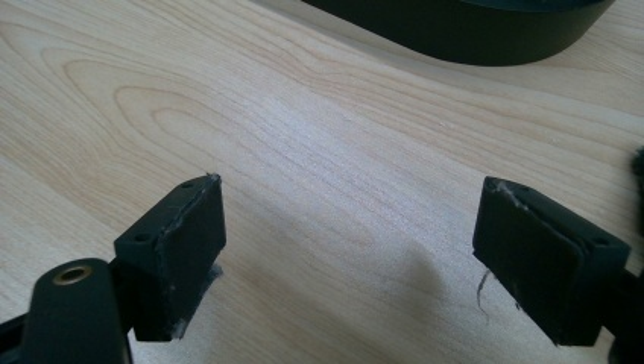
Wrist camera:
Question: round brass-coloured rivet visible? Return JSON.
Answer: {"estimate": true}

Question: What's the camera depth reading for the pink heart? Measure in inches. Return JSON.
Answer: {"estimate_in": null}

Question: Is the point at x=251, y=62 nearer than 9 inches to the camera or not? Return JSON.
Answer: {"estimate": true}

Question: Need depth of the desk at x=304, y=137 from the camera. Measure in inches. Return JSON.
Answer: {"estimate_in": 5.3}

